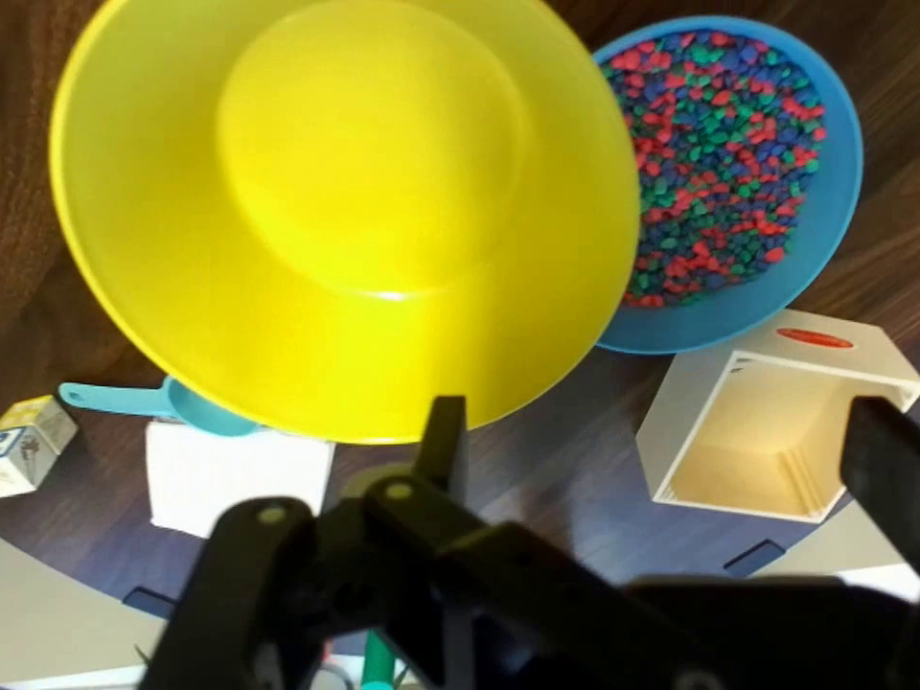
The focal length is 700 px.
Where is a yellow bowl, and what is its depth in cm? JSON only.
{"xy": [344, 169], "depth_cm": 27.0}
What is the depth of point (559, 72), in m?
0.21
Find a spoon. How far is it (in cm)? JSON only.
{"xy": [169, 401], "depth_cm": 44.5}
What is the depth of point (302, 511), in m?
0.11
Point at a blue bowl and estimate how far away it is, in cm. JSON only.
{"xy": [676, 329], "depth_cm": 40.1}
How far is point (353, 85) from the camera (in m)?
0.25
